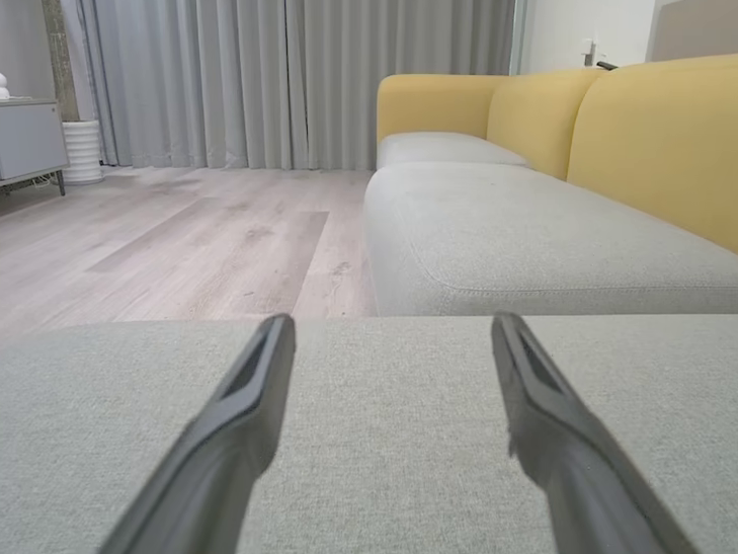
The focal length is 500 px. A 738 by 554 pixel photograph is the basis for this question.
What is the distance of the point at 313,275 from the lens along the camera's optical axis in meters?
1.583

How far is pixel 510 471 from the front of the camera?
10.04 inches

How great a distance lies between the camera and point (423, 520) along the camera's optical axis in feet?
0.748

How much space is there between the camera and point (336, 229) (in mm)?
2130

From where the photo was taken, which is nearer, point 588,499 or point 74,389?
point 588,499

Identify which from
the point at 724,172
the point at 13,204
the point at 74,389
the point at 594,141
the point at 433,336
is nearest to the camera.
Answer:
the point at 74,389

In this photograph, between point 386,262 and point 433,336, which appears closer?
point 433,336

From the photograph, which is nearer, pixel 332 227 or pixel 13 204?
pixel 332 227

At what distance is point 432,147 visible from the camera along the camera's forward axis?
6.974ft

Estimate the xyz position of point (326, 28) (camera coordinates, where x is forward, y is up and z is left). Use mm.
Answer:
(3347, 1669, 283)

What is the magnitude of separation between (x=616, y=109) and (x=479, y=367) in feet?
4.001

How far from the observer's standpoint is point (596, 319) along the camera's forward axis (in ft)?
1.550

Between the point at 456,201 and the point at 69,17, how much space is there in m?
3.545

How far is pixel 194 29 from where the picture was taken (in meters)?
3.377

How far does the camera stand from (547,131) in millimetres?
1760

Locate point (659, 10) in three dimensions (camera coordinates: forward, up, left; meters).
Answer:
(1.609, 0.900, -0.978)

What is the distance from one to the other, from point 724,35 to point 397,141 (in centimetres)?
143.2

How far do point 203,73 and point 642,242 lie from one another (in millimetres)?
3417

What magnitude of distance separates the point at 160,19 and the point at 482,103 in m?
2.270

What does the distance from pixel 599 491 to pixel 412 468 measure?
210 millimetres

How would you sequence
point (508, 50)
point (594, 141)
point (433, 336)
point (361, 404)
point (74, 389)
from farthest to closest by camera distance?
point (508, 50) → point (594, 141) → point (433, 336) → point (74, 389) → point (361, 404)

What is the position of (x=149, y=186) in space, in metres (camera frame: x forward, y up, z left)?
(2.950, 0.530, 1.287)

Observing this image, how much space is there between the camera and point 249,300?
55.41 inches
